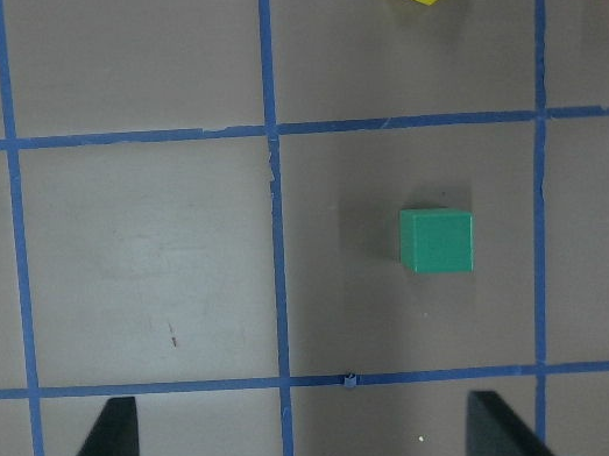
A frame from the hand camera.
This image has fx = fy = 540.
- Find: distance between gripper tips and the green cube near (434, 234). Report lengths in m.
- 0.319 m
